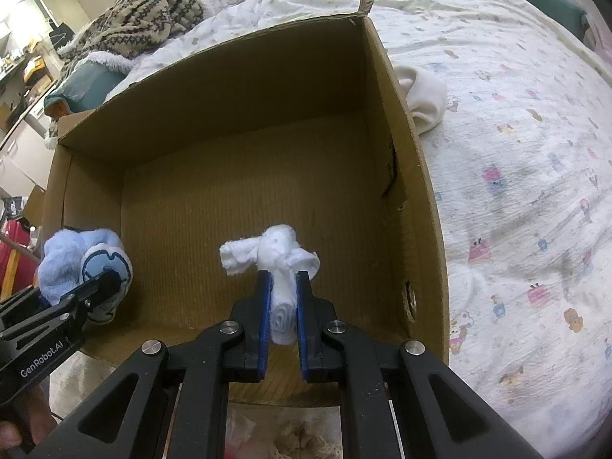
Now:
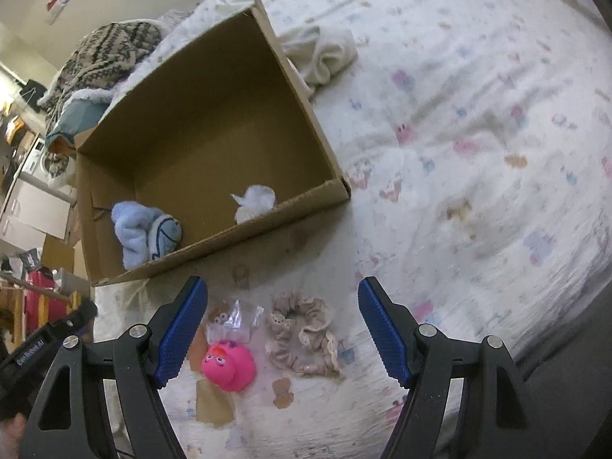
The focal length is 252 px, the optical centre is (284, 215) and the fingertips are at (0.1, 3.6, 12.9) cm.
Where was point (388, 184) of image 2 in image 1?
[454, 327]
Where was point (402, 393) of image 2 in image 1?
out of view
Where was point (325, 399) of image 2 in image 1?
out of view
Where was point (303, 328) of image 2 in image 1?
out of view
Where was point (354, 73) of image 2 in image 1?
[437, 145]
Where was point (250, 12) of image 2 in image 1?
[362, 22]
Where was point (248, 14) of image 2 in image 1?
[357, 23]
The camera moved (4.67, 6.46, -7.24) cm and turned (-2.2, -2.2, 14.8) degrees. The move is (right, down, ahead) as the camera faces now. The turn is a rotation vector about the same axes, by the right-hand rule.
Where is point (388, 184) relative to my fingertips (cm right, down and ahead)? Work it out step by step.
Same point in image 1: (454, 327)
Lens distortion: too large to triangulate
Depth: about 19.8 cm
Right of the camera: about 8.7 cm
Down from the camera: about -2.6 cm
From the fingertips = (right, down, depth) - fingertips = (8.7, -2.6, 19.8) - (0.1, 3.6, 12.9) = (8.6, -6.2, 6.9) cm
Between the fingers? no
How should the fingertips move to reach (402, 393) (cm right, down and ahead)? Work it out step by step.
Same point in image 1: out of view, so can't triangulate
Depth: about 11.8 cm
Right of the camera: about 7.5 cm
Down from the camera: about 11.4 cm
From the fingertips = (right, down, depth) - fingertips = (7.5, 11.4, 11.8) - (0.1, 3.6, 12.9) = (7.4, 7.8, -1.1) cm
Between the fingers? no
